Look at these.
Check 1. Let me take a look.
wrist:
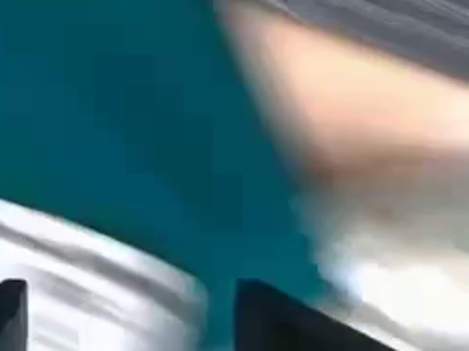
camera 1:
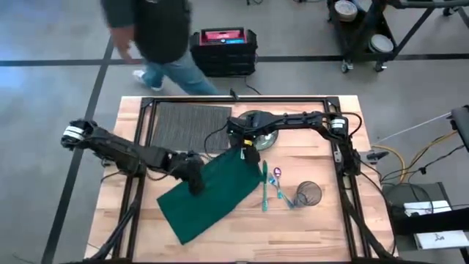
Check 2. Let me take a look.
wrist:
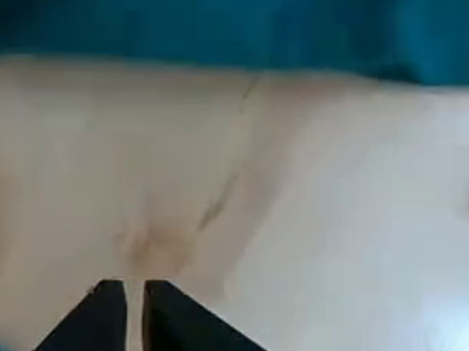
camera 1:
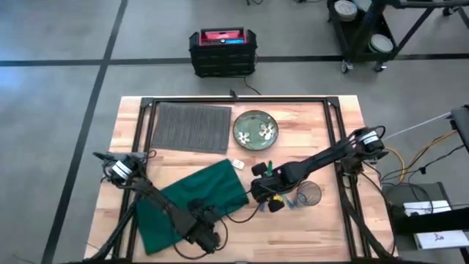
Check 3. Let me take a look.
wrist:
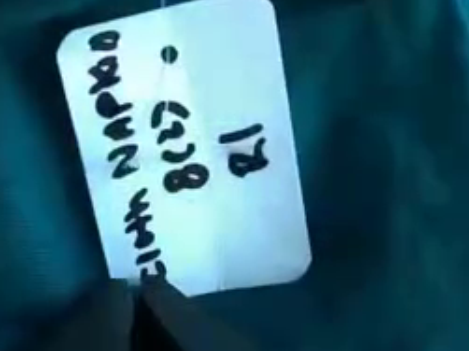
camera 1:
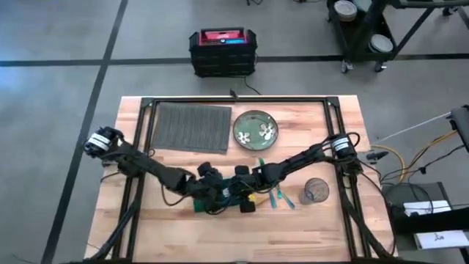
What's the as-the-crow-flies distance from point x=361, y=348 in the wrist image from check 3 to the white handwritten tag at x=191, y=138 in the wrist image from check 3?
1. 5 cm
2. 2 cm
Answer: 1
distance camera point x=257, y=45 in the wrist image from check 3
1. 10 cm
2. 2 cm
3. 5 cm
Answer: 1
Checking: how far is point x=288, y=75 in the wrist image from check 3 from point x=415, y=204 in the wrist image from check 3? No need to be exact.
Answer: 3 cm
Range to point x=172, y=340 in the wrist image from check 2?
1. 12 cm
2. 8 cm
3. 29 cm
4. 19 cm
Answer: 2
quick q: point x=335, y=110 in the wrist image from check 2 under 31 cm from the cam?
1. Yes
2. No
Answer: 1
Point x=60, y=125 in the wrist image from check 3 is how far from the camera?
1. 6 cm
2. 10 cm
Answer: 2
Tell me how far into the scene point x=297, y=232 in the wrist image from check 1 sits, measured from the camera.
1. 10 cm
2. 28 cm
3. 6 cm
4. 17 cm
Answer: 4
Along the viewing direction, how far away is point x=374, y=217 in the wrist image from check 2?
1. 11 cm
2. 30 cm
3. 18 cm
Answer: 3
